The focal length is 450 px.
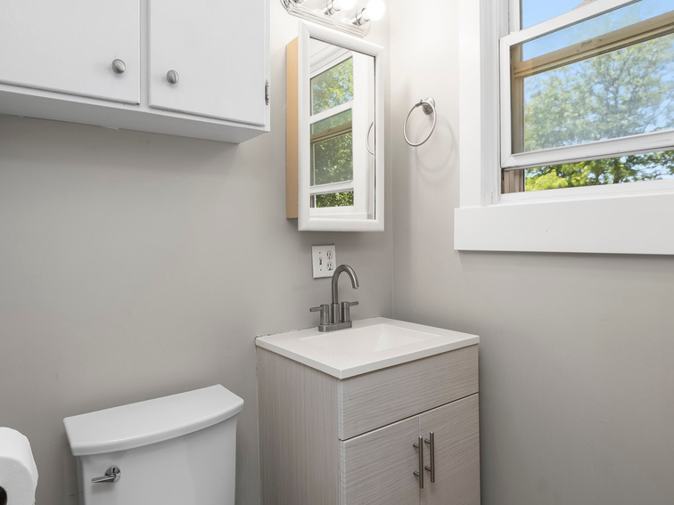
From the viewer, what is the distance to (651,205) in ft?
3.96

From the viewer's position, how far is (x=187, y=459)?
44.1 inches

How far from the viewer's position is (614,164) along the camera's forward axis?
1.36 meters

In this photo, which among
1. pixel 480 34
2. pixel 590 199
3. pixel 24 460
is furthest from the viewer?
pixel 480 34

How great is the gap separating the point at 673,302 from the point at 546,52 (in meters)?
0.83

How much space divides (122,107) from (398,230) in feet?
3.93

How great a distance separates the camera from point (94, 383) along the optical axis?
1190 millimetres

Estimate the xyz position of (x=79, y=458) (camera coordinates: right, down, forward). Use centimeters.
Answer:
(-61, 49, 100)

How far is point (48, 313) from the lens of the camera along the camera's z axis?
112 centimetres

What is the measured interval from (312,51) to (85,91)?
32.6 inches

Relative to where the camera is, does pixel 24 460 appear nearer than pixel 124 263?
Yes

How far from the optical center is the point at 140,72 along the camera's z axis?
1.04m

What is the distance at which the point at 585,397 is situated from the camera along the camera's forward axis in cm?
137

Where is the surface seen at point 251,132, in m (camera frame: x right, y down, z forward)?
(-0.25, -0.35, 1.29)

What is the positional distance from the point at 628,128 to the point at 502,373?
2.71ft

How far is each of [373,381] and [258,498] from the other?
0.70 meters

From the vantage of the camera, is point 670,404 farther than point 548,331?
No

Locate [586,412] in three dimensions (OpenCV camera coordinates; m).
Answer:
(0.71, 0.46, 1.37)

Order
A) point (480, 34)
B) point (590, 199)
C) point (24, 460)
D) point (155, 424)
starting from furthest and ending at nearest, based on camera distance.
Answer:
1. point (480, 34)
2. point (590, 199)
3. point (155, 424)
4. point (24, 460)

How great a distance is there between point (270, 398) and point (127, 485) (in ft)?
1.67

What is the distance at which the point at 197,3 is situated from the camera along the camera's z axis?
1116 millimetres

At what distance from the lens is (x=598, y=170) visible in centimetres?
139

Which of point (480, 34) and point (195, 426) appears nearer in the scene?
point (195, 426)
